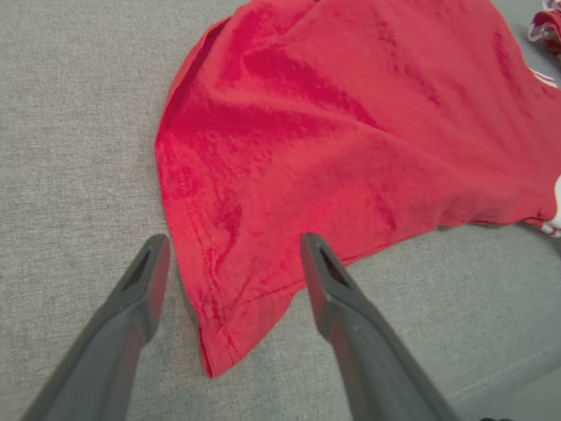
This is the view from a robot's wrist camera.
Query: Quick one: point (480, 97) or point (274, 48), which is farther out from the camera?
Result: Point (480, 97)
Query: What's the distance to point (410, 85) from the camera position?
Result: 0.249 meters
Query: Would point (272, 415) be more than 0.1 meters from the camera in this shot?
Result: Yes
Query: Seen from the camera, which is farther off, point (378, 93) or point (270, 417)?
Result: Point (378, 93)
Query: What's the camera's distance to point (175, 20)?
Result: 0.234 meters
